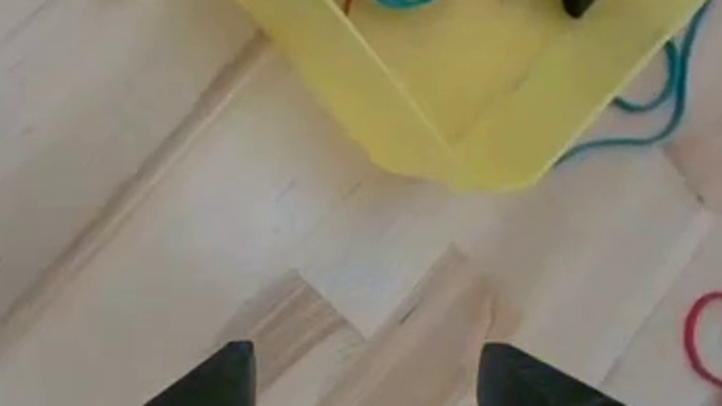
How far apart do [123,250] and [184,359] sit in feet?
0.136

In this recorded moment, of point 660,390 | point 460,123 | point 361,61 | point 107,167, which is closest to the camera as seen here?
point 361,61

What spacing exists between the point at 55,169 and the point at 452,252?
14.2cm

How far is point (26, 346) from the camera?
0.203m

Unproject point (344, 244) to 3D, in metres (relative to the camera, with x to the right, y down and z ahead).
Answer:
(-0.006, 0.015, 0.241)

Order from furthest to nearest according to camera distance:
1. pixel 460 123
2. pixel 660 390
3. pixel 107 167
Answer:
pixel 660 390, pixel 460 123, pixel 107 167

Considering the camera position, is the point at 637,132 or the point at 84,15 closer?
the point at 84,15

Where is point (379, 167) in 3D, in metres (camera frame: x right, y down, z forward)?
(0.006, -0.012, 0.247)

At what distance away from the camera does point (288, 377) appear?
231mm

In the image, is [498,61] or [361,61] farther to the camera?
[498,61]

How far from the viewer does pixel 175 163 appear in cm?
22.3

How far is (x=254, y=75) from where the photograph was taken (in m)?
0.234

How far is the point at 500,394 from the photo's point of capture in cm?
9.6

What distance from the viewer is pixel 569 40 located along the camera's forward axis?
0.273 meters

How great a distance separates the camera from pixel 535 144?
21.8 centimetres

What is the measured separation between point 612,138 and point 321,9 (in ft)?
0.500

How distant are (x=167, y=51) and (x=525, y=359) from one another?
0.171 meters

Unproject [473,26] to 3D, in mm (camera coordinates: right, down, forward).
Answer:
(41, -66, 263)

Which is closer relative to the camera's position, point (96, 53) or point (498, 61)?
point (96, 53)

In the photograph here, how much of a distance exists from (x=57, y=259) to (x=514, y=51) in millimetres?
183

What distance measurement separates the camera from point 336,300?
23.9 cm

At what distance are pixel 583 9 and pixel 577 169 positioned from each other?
6.2 cm

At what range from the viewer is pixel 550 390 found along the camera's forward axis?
3.39 inches
